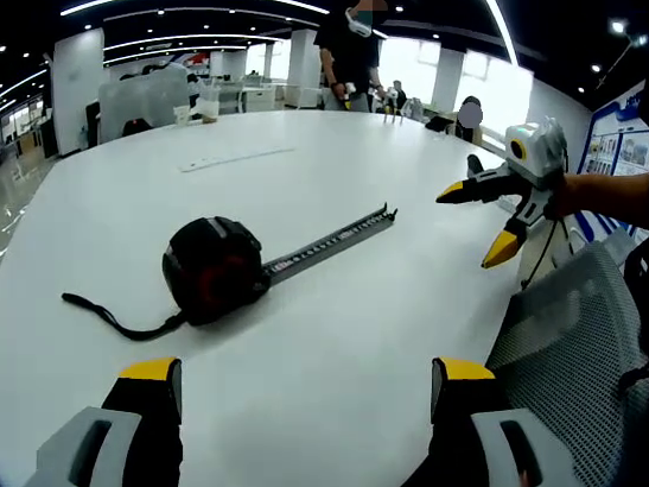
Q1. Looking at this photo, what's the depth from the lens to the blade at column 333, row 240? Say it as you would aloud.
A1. thirty-two centimetres

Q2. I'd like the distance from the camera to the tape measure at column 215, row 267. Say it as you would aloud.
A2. seventeen centimetres

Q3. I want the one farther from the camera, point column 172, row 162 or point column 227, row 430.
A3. point column 172, row 162

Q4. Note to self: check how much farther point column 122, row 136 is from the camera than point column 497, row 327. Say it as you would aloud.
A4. fifty-one centimetres

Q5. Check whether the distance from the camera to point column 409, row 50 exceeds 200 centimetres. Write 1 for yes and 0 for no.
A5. 1

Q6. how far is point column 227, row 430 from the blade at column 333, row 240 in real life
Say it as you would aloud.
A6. twenty-four centimetres

